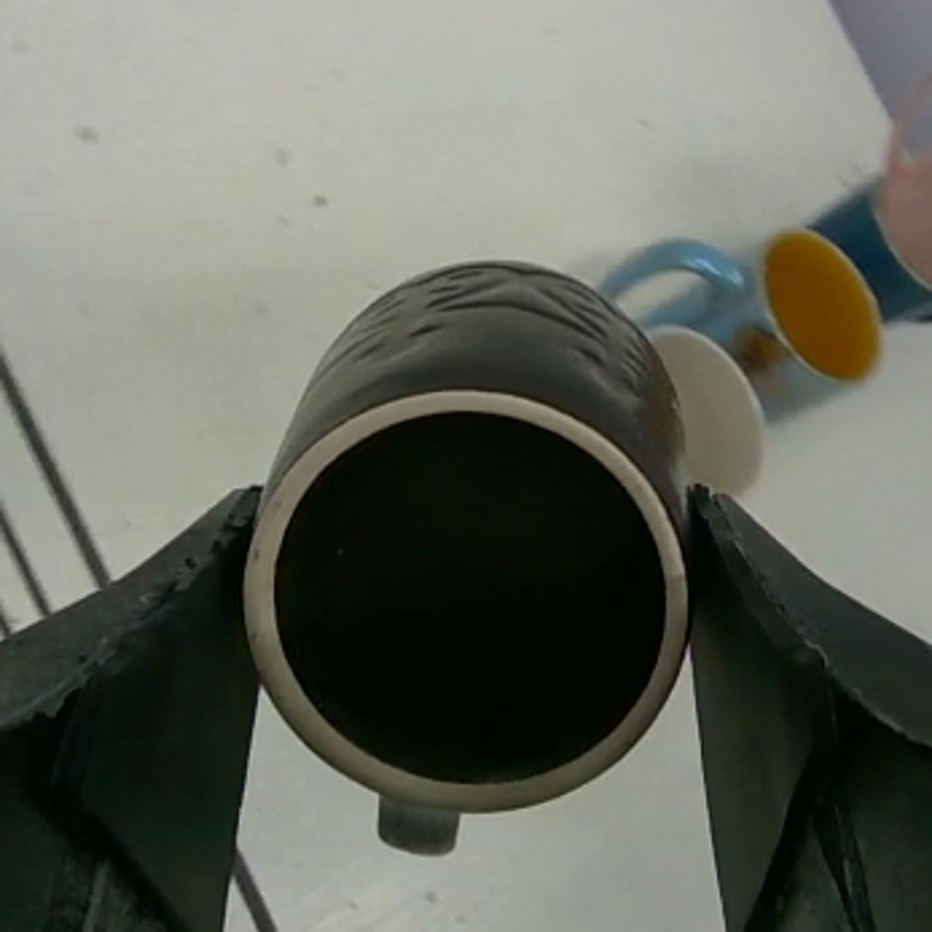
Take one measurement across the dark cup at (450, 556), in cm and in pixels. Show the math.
Physical size: about 4.8 cm
Endpoints: (247, 562), (684, 551)
Size in pixels = sqrt((684 - 247)^2 + (562 - 551)^2) = 437 px
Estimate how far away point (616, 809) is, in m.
0.475
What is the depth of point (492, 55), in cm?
61.1
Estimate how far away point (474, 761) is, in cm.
12.0
